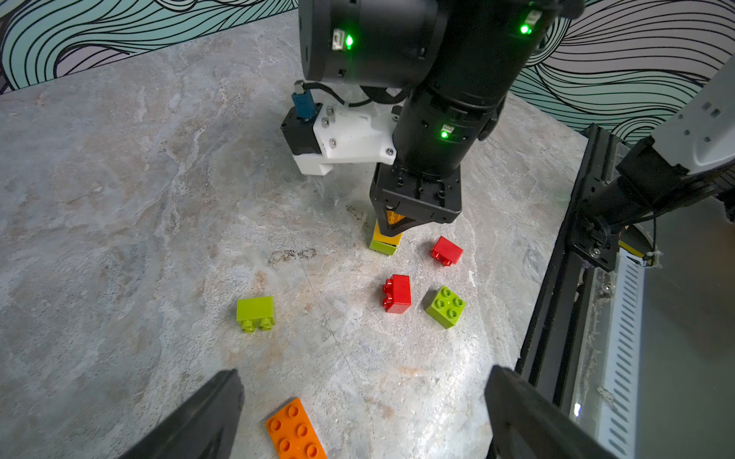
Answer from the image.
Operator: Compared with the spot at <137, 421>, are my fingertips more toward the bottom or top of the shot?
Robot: Top.
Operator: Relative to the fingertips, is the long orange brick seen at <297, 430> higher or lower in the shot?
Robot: Lower.
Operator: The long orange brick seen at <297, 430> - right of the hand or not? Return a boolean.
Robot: False
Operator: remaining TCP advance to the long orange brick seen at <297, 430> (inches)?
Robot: 2.4in.
